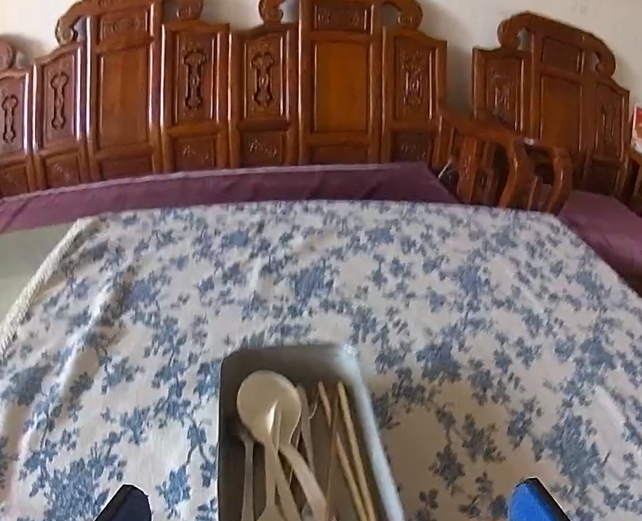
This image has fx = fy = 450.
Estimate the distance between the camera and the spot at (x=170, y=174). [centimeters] 139.4 cm
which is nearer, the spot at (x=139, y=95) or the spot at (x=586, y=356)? the spot at (x=586, y=356)
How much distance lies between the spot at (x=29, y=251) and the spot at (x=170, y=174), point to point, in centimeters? 74.9 cm
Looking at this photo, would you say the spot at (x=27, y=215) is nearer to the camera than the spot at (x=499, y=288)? no
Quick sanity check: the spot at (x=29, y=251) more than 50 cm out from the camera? yes
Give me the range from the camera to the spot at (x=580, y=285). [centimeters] 63.5 cm
